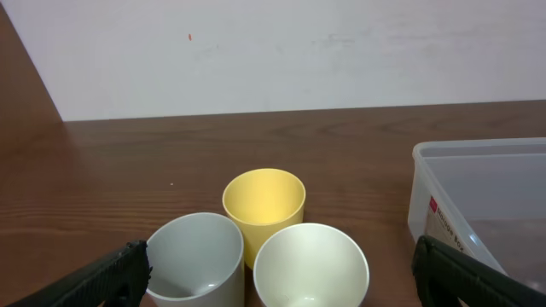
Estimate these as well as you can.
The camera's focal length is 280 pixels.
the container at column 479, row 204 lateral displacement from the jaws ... right: 229 mm
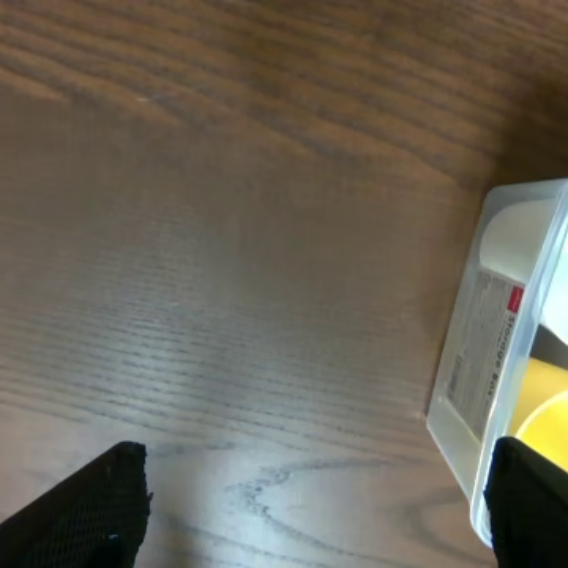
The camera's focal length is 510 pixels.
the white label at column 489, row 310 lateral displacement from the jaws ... right: 95 mm
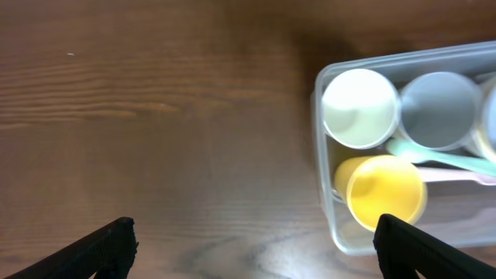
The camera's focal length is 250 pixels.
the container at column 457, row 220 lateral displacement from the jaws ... right: 276 mm
